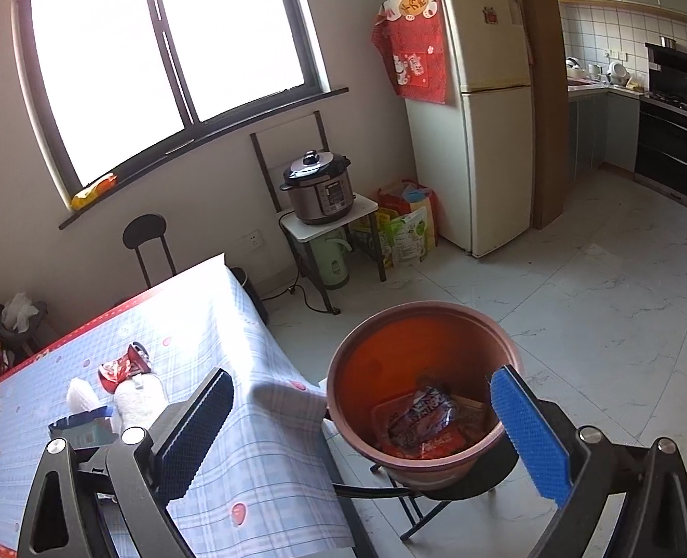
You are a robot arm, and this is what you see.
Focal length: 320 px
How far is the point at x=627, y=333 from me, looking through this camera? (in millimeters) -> 960 millimeters
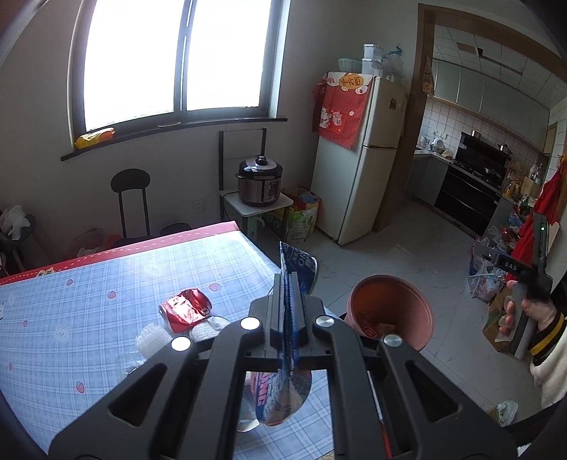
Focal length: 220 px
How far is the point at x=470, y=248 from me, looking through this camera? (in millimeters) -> 2012 millimeters
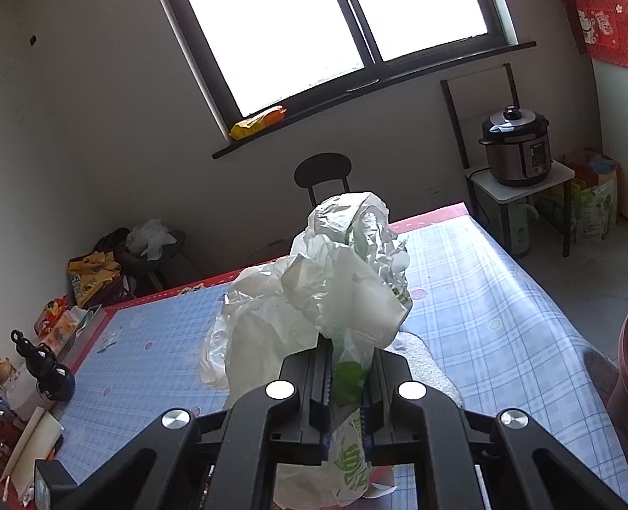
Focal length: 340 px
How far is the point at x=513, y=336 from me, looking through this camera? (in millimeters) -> 342 millimeters
